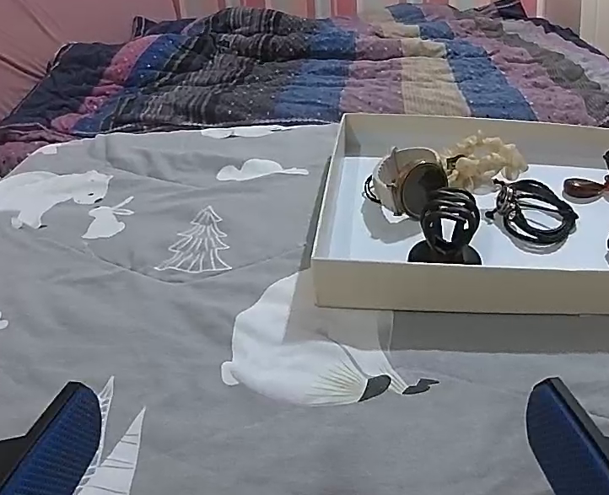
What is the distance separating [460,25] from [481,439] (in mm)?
2194

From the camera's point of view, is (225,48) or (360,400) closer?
(360,400)

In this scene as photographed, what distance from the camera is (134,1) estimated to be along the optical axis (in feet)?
7.90

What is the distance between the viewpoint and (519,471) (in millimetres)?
200

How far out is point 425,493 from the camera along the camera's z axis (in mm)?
198

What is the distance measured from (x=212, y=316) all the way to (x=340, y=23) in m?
2.45

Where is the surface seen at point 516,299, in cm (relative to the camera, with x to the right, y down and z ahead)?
(12.1, 3.0, 27.9)

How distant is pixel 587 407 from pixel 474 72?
4.730 feet

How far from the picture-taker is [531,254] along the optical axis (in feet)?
1.09

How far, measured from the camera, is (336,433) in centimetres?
22.9

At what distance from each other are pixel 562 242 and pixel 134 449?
1.007ft

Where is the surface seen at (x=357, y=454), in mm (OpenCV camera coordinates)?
(23, 92, 218)

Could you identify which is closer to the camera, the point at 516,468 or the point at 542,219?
the point at 516,468

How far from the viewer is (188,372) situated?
264 millimetres

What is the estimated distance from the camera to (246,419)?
237mm

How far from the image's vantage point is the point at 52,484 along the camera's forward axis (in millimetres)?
76

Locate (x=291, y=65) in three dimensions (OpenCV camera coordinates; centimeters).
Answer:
(-4.4, -60.5, 166.2)

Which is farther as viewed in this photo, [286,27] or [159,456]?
[286,27]

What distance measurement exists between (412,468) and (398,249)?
169 millimetres

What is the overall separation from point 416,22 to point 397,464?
2417mm

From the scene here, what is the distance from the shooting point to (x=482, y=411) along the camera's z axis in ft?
0.76

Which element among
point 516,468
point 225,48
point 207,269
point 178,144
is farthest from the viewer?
point 225,48

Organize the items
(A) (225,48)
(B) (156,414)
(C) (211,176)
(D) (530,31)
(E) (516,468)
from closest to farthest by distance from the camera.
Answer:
(E) (516,468) < (B) (156,414) < (C) (211,176) < (A) (225,48) < (D) (530,31)
